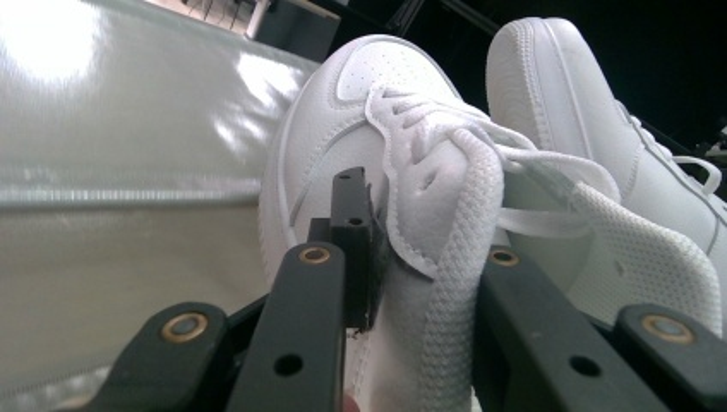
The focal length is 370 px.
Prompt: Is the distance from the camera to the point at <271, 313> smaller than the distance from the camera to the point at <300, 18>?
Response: yes

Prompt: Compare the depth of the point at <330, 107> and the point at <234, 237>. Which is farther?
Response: the point at <234, 237>

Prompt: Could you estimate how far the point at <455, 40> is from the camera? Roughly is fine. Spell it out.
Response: fifty-six inches

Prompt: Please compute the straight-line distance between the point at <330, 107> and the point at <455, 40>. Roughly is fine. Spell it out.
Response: fifty-seven inches

